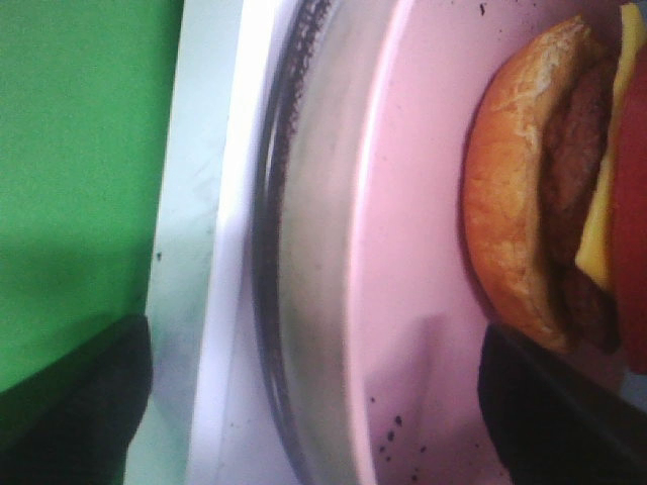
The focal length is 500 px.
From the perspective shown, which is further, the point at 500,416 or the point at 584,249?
the point at 584,249

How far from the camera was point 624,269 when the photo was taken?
0.430ft

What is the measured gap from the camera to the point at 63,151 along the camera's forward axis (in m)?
0.13

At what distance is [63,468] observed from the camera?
68mm

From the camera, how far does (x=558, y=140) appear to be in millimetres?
145

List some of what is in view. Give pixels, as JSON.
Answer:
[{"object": "glass turntable", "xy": [308, 254]}]

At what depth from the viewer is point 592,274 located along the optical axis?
0.14 metres

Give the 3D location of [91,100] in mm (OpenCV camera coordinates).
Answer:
(-60, -32, 131)

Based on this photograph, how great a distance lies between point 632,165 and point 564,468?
77 mm

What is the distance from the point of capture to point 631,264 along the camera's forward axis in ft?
0.42

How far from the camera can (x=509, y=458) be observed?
4.28 inches

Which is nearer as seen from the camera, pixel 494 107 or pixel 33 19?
pixel 33 19

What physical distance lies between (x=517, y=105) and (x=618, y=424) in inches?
3.94

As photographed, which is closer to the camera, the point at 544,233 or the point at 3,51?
the point at 3,51

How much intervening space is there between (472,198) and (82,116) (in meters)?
0.11

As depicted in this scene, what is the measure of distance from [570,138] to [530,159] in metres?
0.01

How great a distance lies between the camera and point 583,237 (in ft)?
0.45

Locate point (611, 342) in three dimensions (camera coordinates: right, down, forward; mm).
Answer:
(85, 35, 151)
